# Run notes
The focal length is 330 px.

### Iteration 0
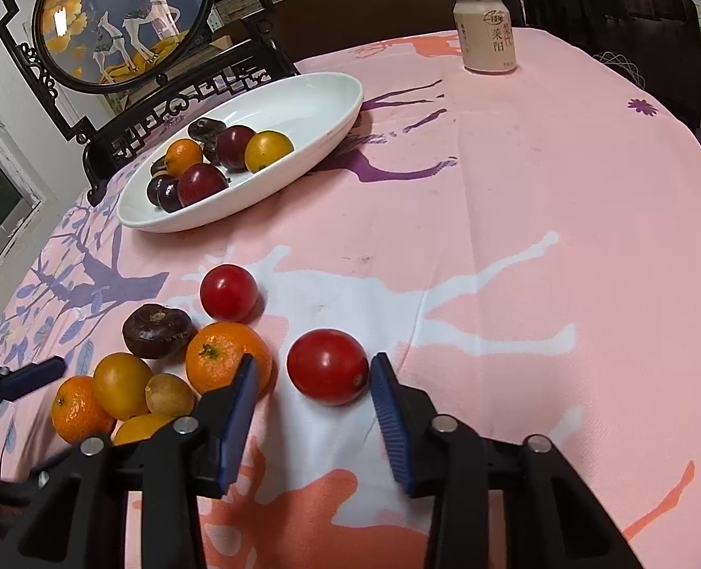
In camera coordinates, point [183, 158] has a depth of 261 mm.
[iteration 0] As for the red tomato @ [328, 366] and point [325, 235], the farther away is point [325, 235].
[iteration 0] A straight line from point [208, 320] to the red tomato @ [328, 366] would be 94 mm long.

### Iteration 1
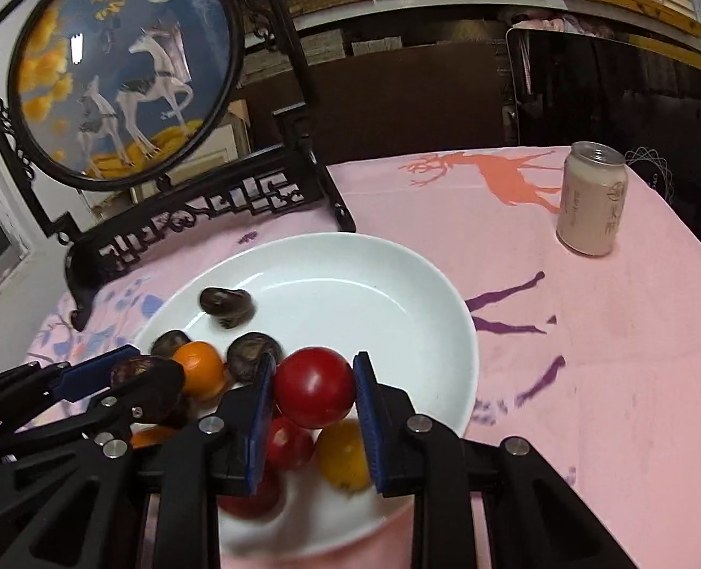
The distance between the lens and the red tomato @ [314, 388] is 112 mm.
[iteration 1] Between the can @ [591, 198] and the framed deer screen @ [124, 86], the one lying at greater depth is the framed deer screen.
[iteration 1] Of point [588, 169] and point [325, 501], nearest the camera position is point [325, 501].
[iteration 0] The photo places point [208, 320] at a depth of 173 mm.
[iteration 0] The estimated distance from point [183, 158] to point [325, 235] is 180 mm.
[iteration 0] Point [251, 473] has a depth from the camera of 115 mm.
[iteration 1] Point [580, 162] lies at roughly 211 mm from the camera.
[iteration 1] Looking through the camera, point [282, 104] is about 955 mm away.
